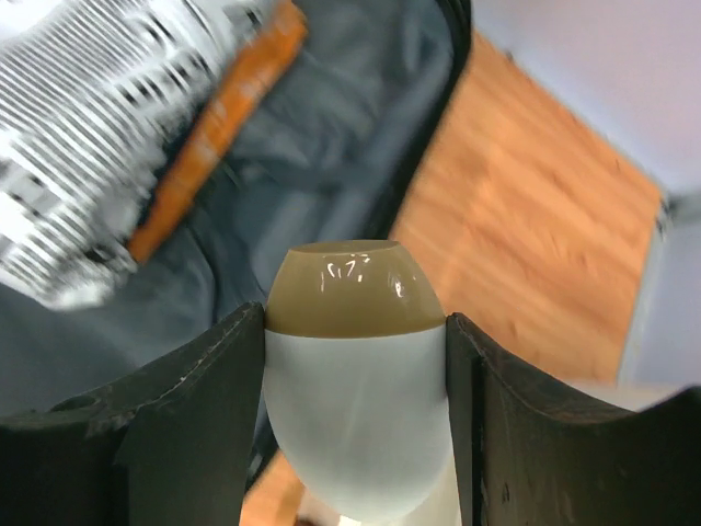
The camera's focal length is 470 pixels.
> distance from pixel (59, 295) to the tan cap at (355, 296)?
18.0 cm
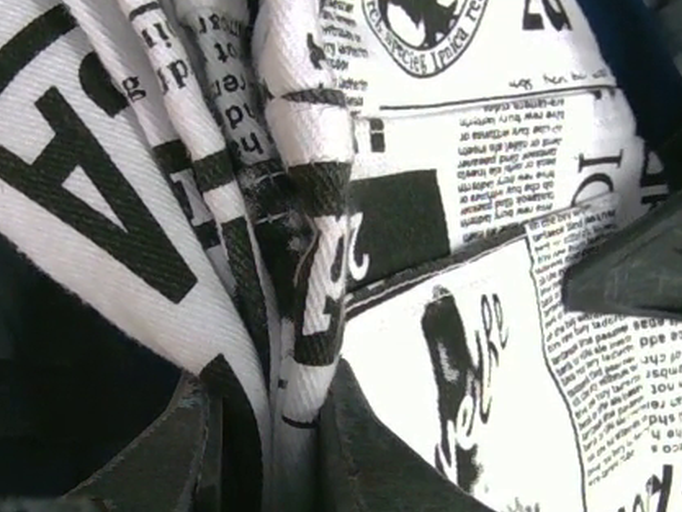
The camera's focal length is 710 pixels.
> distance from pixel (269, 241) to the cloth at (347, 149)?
2.0 cm
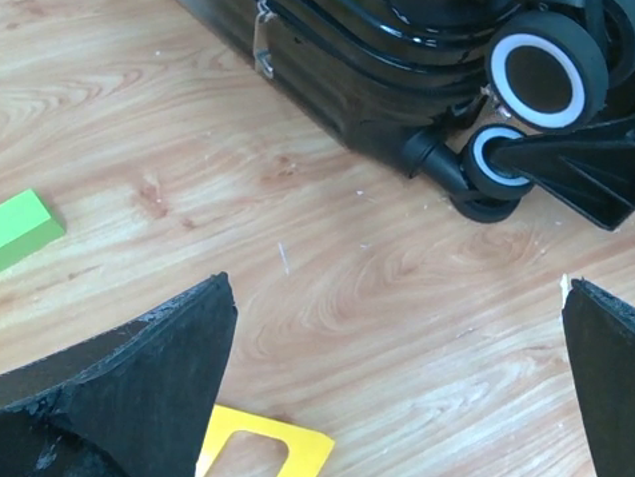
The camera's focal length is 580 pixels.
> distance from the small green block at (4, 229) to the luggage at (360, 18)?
24.4 cm
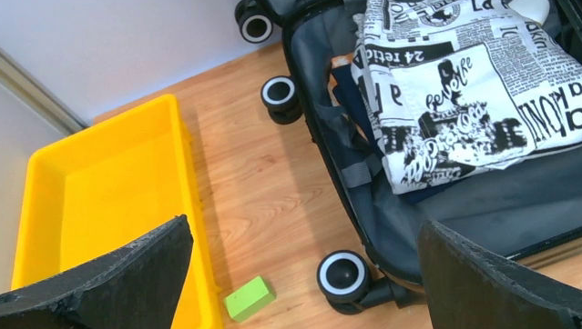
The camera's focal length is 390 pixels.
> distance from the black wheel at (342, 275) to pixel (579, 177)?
27.1 cm
